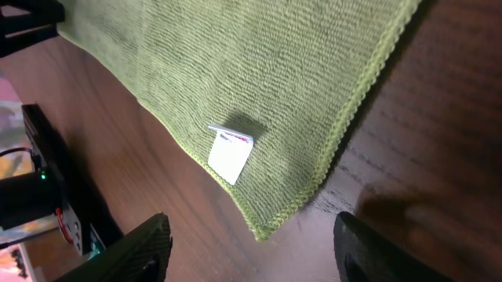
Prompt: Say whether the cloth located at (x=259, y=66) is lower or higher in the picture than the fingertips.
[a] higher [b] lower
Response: [a] higher

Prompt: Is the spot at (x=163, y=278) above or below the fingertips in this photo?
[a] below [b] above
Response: [a] below

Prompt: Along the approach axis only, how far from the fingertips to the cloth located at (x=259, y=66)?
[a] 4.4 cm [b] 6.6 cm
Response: [a] 4.4 cm

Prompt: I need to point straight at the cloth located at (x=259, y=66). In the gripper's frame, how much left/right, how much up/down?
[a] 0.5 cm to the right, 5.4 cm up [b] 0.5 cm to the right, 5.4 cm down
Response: [a] 0.5 cm to the right, 5.4 cm up

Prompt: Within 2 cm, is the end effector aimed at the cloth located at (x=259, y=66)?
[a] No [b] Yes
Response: [a] No

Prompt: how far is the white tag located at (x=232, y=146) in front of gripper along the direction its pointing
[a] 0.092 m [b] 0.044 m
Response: [b] 0.044 m

